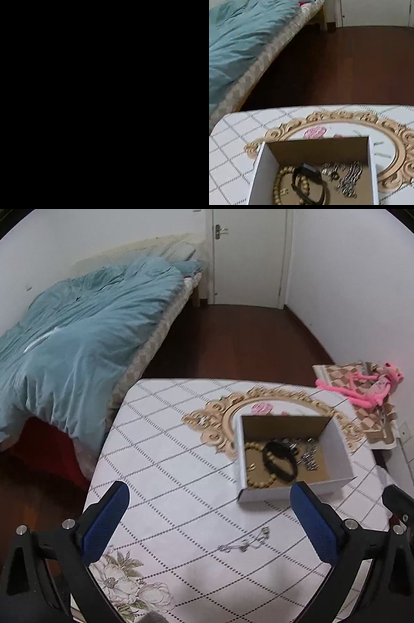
### Point [404, 124] — depth?
a: 0.55 metres b: 0.38 metres
b

### Point [405, 43] — depth?
a: 2.83 metres b: 4.50 metres c: 1.78 metres d: 1.12 metres
c

### The dark wooden floor at [352, 63] — depth?
a: 1.56 metres b: 2.27 metres
a

### Point [237, 191] — depth?
a: 0.35 metres b: 0.61 metres
a

### Point [333, 110] — depth?
a: 0.46 metres b: 0.94 metres c: 0.11 metres d: 0.22 metres
a

### Point [392, 1] — depth?
a: 1.98 metres b: 4.17 metres
a

### Length of the straight line joining point [392, 1] and point [316, 74]?
a: 1.35 metres b: 2.55 metres
a

